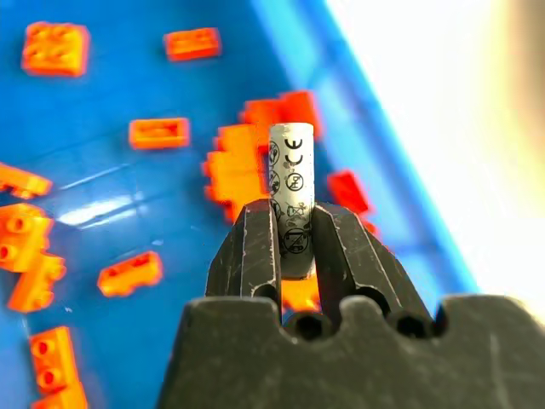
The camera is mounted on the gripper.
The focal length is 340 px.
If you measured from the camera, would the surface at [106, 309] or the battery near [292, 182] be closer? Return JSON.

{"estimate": "battery near [292, 182]"}

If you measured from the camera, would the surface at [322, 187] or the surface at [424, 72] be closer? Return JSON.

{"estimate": "surface at [322, 187]"}

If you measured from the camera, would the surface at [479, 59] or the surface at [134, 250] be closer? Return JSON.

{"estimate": "surface at [134, 250]"}

